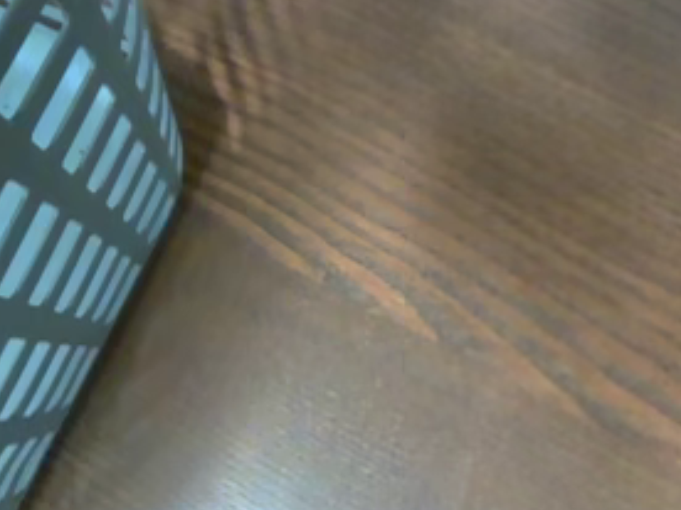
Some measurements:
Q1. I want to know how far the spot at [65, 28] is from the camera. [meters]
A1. Around 0.182 m

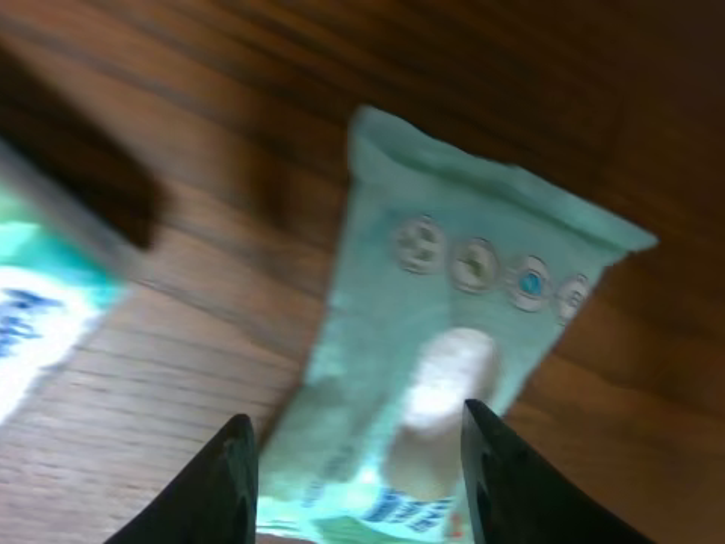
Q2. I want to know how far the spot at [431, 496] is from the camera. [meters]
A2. Around 0.172 m

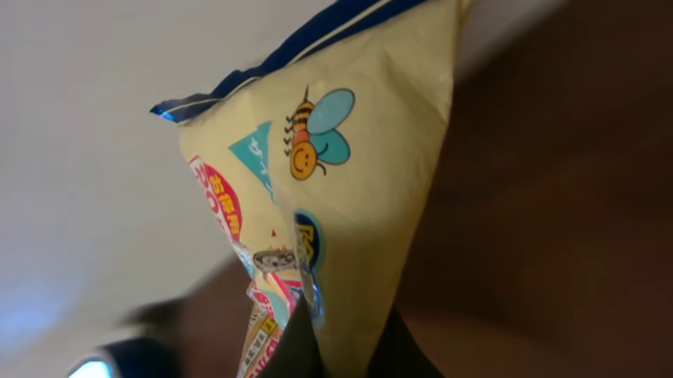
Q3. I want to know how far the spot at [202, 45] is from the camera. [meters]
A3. Around 0.229 m

